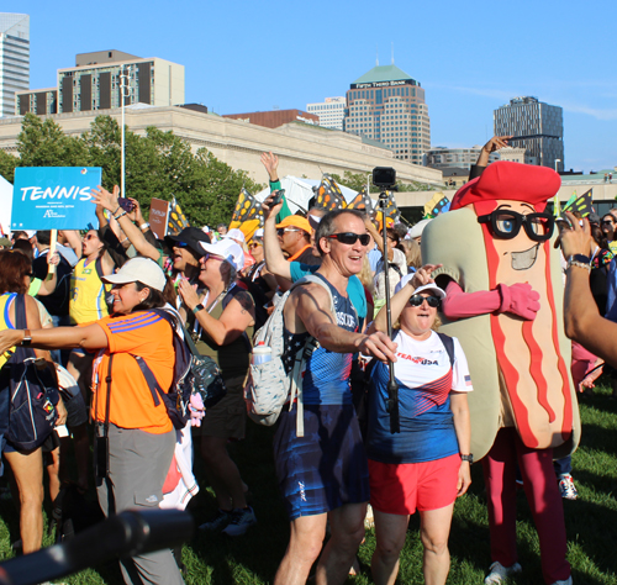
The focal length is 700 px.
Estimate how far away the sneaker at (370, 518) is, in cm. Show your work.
Edges: (367, 504), (369, 529)
True size parallel to the image plane: about 17.3 cm
Size in the image = sqrt((369 - 367)^2 + (529 - 504)^2) = 25 px
Depth = focal length * true size / size in the image = 700 * 17.3 / 25 = 484.4 cm
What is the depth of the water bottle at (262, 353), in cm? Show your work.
Edges: (261, 341), (261, 364)
True size parallel to the image plane: about 9.9 cm
Size in the image = 364 - 341 = 23 px
Depth = focal length * true size / size in the image = 700 * 9.9 / 23 = 301.3 cm
